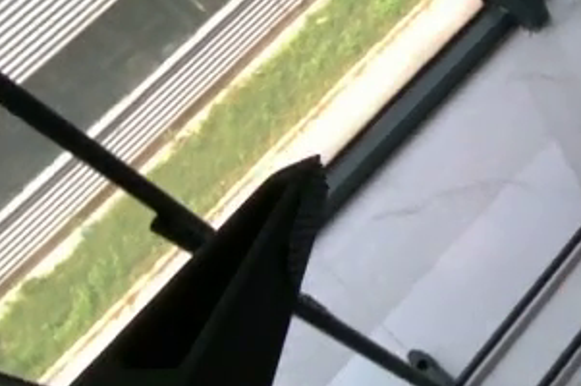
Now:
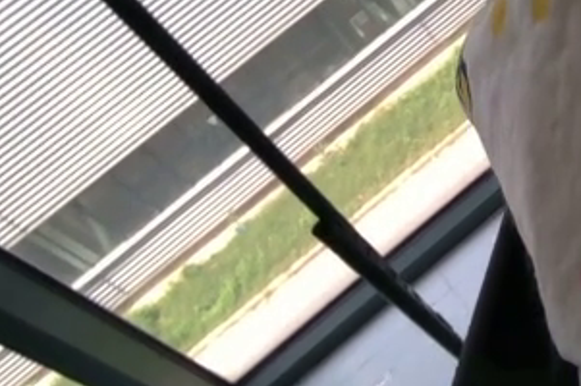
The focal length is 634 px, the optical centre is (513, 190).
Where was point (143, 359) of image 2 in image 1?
out of view
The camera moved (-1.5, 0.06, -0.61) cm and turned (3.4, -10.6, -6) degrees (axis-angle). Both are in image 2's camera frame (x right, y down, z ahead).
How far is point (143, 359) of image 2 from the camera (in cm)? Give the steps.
Match in image 1: out of view, so can't triangulate
Estimated depth ≈ 112.3 cm
